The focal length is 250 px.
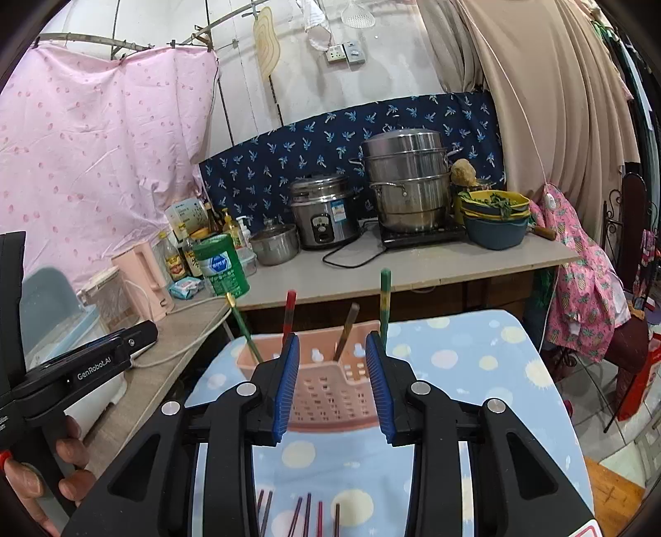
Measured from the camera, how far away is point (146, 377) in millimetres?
424

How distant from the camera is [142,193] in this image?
78.8 cm

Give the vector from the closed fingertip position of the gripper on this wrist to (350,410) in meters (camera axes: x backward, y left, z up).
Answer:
(-0.187, -0.024, -0.144)

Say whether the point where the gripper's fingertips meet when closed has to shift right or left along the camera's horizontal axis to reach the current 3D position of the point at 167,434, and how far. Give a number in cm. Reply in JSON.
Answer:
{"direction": "left", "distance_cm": 4.8}

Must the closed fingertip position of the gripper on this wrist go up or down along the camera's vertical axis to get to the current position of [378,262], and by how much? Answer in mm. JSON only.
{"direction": "up", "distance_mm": 84}

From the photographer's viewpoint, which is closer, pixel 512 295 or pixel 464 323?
pixel 464 323

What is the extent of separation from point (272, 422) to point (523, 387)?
16.04 inches

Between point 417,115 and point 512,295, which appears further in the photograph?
point 417,115

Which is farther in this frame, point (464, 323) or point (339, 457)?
point (464, 323)

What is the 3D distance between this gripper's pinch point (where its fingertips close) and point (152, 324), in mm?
159

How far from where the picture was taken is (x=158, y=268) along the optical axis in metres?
0.62

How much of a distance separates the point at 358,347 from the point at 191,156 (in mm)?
1204

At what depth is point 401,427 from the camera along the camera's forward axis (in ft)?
0.20

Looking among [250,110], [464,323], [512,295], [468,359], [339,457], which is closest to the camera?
[339,457]

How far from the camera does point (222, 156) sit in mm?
1084

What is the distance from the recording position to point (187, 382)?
22.52 inches

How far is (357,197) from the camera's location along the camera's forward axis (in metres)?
1.12

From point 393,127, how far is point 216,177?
34.91 inches

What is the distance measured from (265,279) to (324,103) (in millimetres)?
879

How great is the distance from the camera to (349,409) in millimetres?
316

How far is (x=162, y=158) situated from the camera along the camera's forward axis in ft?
2.79

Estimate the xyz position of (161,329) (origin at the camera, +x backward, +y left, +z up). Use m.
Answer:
(-0.614, 0.494, -0.148)

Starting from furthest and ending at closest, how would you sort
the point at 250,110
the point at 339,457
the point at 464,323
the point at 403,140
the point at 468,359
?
the point at 250,110 > the point at 403,140 > the point at 464,323 > the point at 468,359 > the point at 339,457

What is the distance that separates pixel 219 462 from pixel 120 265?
0.78 metres

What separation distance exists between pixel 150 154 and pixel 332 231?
86.1cm

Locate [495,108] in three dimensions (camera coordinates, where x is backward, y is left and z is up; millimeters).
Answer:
(-729, -686, 711)

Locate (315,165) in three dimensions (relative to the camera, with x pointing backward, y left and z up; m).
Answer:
(-1.068, 0.073, 0.499)
